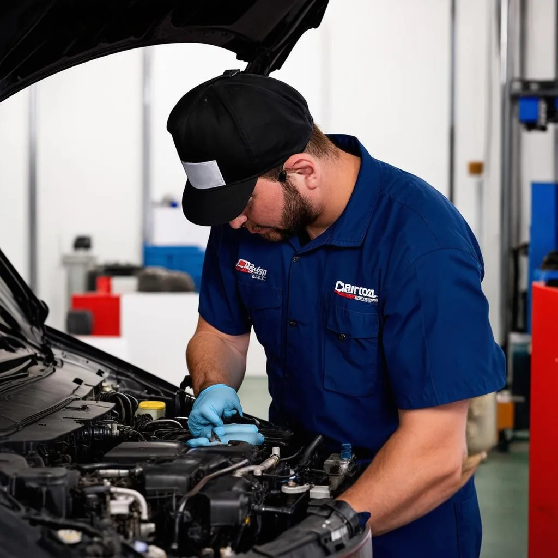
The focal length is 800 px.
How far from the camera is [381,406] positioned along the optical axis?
185 cm

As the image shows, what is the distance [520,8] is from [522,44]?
0.98ft

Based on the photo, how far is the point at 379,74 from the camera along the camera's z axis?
25.1 feet

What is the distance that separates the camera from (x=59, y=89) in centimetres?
769

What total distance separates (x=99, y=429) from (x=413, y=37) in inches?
260

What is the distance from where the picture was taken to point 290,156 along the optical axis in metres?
1.70

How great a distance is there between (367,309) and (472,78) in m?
6.28

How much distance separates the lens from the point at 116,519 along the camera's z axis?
1.35 metres

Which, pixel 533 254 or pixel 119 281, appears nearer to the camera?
pixel 533 254

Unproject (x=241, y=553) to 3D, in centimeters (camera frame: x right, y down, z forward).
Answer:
(-6, 44, 130)

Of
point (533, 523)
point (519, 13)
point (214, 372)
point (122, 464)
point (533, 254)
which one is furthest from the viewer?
point (519, 13)

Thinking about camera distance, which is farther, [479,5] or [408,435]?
[479,5]

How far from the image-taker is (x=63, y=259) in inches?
289

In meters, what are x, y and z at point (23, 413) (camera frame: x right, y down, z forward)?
(-0.54, 0.29, 1.70)

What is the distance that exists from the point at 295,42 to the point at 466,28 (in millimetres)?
5896

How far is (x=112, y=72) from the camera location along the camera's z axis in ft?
25.5

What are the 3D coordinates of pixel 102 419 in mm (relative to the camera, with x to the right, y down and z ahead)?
(-398, 316, 1809)

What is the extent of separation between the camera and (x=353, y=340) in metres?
1.80

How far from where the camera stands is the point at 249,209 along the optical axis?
1.77 metres

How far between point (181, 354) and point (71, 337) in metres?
2.86

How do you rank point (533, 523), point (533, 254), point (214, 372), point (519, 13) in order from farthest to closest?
point (519, 13), point (533, 254), point (533, 523), point (214, 372)

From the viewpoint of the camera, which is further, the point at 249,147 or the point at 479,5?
the point at 479,5

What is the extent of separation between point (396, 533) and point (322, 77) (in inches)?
252
